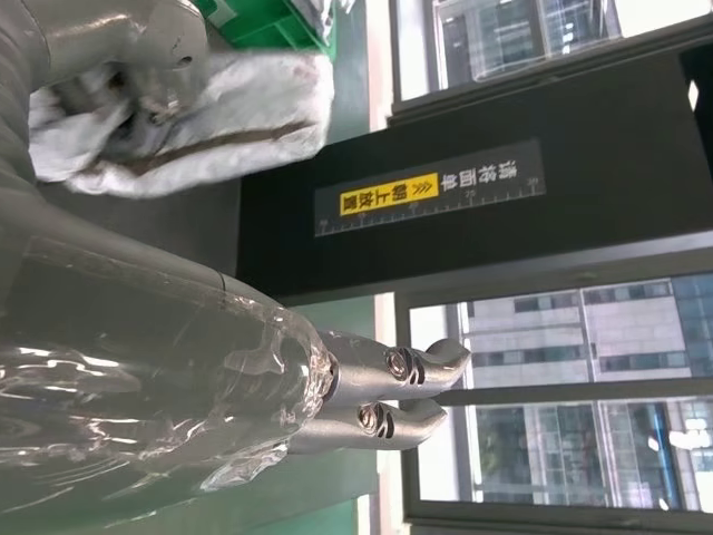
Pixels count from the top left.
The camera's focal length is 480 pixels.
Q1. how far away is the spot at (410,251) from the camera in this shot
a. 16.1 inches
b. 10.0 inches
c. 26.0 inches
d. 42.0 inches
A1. a

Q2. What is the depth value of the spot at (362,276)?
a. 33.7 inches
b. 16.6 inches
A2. b

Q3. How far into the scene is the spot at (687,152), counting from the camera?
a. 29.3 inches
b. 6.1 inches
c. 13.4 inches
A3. c

